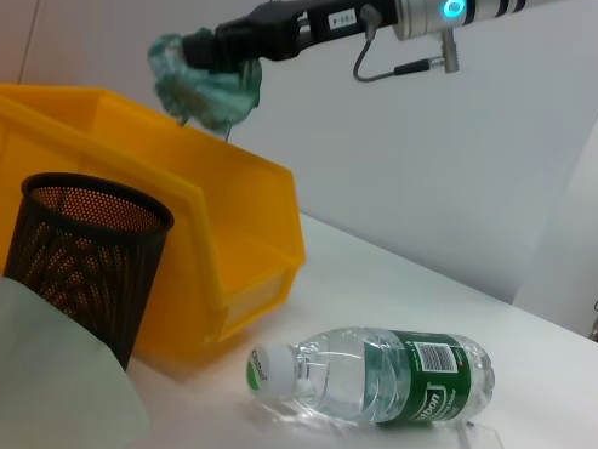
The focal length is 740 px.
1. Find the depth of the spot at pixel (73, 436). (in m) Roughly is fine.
0.33 m
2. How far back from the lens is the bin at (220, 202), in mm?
574 mm
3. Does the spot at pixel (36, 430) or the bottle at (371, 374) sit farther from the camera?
the bottle at (371, 374)
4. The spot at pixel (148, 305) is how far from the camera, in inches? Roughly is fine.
18 in
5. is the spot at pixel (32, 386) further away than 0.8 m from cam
no
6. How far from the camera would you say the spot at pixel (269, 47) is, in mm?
484 mm
